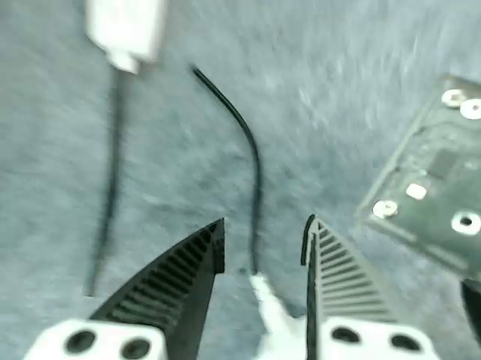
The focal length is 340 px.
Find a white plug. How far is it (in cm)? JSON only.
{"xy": [125, 28], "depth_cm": 17.0}
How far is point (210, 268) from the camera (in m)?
0.12
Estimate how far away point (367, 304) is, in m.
0.09
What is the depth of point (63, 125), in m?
0.18
